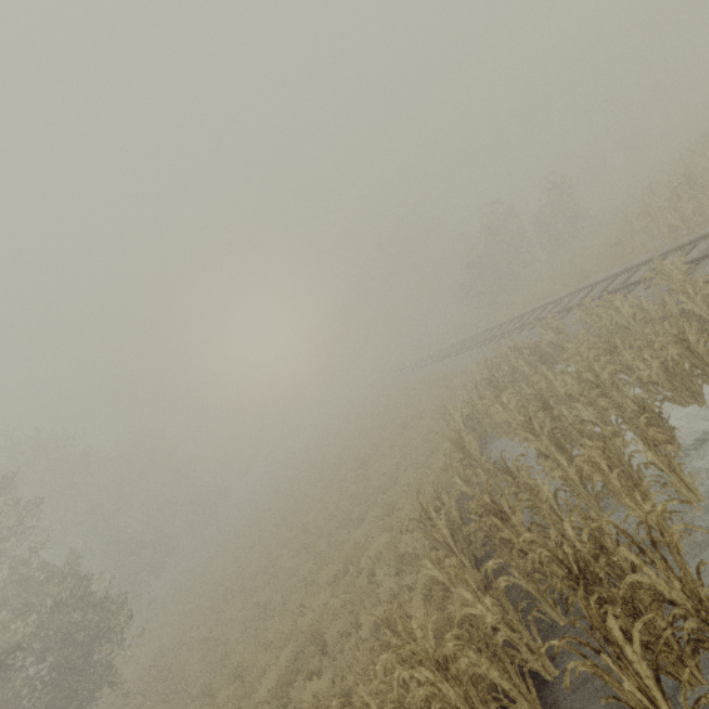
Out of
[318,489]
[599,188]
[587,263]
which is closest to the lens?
[587,263]

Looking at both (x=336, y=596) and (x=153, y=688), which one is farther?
(x=153, y=688)

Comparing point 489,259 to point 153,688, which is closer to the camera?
point 153,688

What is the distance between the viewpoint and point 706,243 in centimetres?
1416

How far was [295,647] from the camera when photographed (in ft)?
42.6

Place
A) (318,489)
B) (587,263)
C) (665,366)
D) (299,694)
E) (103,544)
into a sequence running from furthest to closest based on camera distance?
(103,544) → (318,489) → (587,263) → (299,694) → (665,366)

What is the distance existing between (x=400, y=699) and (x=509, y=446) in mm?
8613

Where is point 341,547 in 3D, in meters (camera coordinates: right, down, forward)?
(-0.50, 6.57, 16.78)

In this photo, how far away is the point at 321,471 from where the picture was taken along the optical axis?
111 ft

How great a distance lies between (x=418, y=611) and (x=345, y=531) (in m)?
8.14

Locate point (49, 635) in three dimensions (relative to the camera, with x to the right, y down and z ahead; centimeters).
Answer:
(-1060, 970, 1676)

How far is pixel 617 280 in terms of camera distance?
18.0 metres

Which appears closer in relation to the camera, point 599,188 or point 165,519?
point 165,519

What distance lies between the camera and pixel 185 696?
611 inches

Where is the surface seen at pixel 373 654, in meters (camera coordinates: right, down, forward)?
(0.34, 5.58, 9.30)

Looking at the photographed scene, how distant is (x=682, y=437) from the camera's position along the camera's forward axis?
904cm

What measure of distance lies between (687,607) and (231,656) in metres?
14.0
